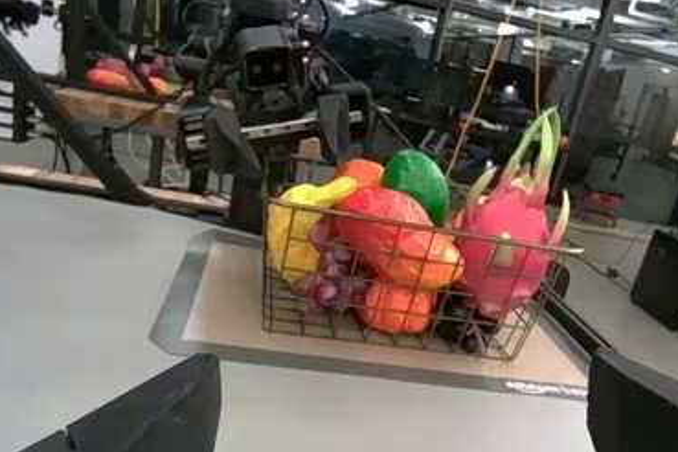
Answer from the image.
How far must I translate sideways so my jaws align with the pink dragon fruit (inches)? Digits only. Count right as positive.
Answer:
4.3
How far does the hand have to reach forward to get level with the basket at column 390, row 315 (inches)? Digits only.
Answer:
15.3
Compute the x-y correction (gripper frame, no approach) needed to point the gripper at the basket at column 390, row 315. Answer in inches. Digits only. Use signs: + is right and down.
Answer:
[0.6, 6.3]
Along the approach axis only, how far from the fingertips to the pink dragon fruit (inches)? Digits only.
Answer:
14.8
